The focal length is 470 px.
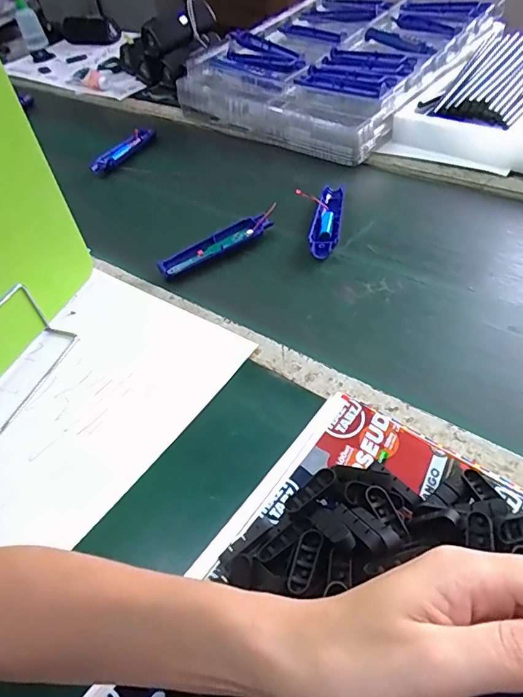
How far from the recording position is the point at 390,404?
45.9 centimetres

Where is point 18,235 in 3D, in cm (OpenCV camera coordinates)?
(-23.5, -10.9, 45.5)

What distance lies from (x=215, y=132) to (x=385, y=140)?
337mm

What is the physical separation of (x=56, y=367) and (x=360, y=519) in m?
0.382

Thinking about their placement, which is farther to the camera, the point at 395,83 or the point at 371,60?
the point at 371,60

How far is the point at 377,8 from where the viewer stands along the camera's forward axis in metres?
1.092

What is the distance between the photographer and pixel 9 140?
0.335m

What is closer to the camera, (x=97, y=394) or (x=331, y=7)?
(x=97, y=394)

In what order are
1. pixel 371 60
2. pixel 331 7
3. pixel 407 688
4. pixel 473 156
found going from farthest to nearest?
pixel 331 7 > pixel 371 60 > pixel 473 156 > pixel 407 688

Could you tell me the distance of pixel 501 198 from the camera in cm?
69.1

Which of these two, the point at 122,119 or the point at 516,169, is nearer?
the point at 516,169

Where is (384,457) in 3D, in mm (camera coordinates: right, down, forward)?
(107, 95, 410)

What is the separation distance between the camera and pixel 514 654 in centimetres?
16.2

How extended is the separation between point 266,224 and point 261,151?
0.894 ft

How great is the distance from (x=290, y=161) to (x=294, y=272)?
32.2 cm

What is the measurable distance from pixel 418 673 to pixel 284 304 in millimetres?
450

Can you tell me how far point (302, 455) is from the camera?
1.381 feet

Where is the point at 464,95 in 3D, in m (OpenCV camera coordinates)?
(0.343, -0.426, 0.793)

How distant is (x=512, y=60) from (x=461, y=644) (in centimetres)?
101.8

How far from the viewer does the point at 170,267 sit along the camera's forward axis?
0.637 m

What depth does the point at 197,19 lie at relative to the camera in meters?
1.112

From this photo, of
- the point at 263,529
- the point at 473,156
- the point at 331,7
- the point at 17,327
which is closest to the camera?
the point at 263,529

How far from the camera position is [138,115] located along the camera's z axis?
3.461ft
